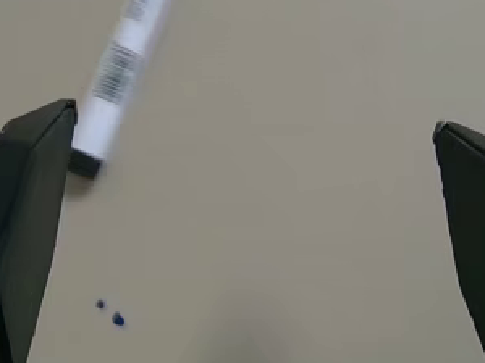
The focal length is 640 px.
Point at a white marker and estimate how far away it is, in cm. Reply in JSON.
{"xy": [144, 13], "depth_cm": 23.0}
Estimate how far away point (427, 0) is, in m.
0.21
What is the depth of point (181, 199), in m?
0.21
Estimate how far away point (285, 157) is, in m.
0.21
